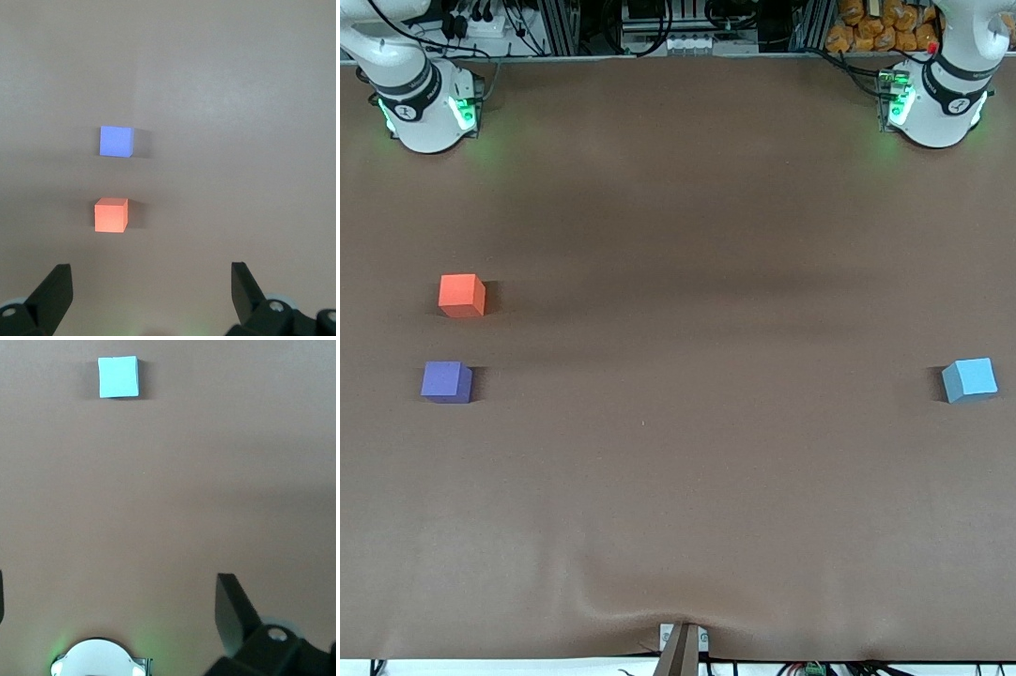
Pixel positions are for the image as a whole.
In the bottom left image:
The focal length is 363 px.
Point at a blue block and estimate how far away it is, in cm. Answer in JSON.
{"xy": [119, 377], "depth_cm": 56.2}
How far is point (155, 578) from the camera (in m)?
0.69
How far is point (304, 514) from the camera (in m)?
0.65
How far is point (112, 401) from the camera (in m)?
0.62
